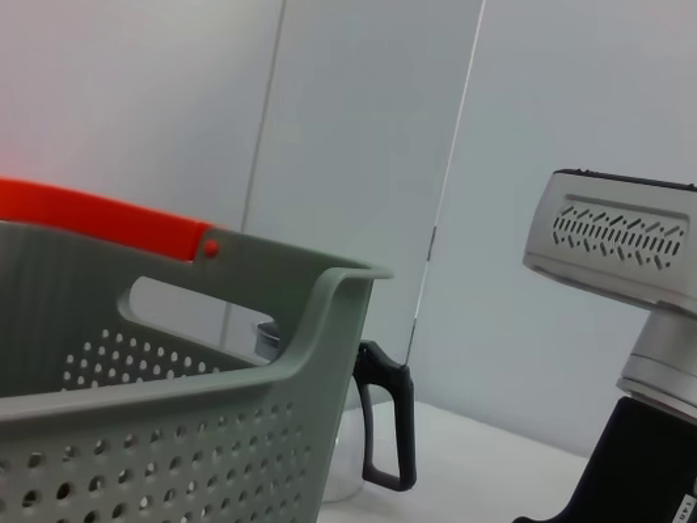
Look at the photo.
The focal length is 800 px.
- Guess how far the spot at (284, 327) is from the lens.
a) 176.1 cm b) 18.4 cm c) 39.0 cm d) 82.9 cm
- c) 39.0 cm
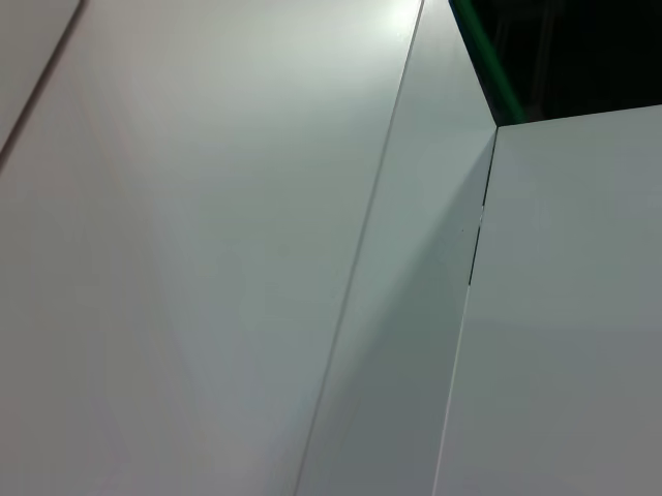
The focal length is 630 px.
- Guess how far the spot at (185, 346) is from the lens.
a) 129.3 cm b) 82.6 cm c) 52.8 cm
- c) 52.8 cm
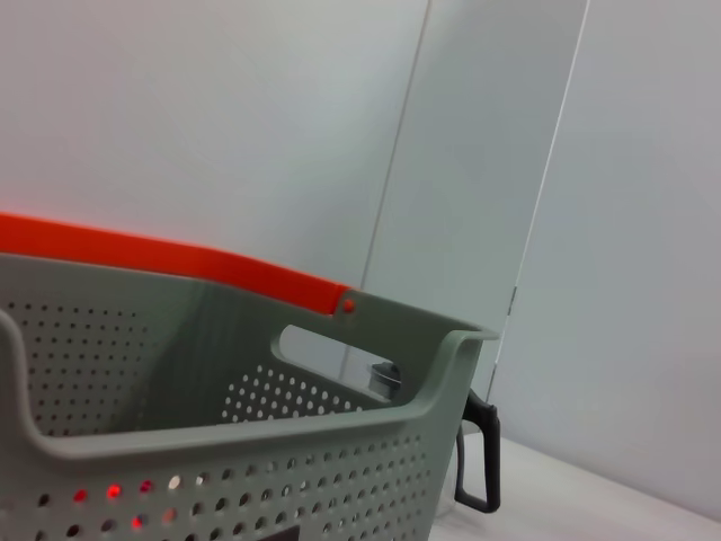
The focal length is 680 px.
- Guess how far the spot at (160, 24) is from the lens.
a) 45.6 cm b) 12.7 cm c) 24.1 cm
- a) 45.6 cm
